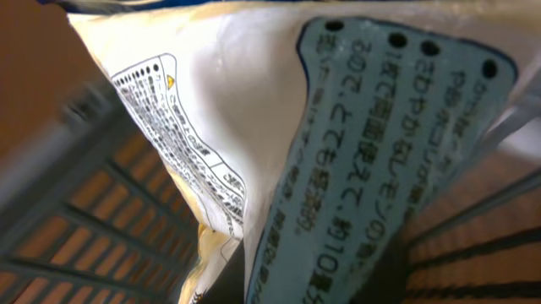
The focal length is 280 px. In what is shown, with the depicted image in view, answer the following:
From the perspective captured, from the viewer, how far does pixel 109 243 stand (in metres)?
0.21

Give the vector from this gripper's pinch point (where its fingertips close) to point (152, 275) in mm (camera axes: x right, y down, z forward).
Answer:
(-120, 90, 179)

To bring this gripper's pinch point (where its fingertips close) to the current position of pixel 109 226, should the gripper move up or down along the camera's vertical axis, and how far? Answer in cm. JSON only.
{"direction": "down", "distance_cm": 2.1}

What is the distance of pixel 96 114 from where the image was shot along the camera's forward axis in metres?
0.16

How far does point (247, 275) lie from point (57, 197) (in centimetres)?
15.3

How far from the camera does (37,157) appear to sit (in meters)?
0.14

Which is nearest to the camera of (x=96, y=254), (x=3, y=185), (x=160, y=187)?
(x=3, y=185)

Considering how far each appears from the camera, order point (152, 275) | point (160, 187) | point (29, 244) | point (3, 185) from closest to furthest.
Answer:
1. point (3, 185)
2. point (29, 244)
3. point (160, 187)
4. point (152, 275)

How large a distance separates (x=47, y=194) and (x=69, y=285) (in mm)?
81

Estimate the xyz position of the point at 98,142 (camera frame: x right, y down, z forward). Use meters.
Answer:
(-0.107, -0.006, 0.167)

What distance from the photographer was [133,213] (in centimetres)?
21.6

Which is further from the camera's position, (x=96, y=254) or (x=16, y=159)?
(x=96, y=254)

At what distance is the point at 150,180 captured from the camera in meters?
0.22

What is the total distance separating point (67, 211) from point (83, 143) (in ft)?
0.15

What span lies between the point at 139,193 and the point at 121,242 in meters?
0.04

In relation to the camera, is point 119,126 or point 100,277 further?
point 100,277

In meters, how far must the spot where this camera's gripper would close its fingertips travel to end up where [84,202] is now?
0.14

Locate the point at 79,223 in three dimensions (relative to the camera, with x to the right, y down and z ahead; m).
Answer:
(-0.127, 0.047, 0.178)

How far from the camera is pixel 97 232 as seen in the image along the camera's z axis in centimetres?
19.4

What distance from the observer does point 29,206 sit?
14.7 centimetres

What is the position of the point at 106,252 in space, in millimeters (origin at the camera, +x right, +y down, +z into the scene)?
(-128, 78, 209)

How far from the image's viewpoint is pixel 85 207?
177 millimetres

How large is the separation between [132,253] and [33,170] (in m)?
0.12

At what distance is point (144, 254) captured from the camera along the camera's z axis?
24.9 centimetres

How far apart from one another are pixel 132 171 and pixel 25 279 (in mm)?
85

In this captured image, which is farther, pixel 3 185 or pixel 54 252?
pixel 54 252
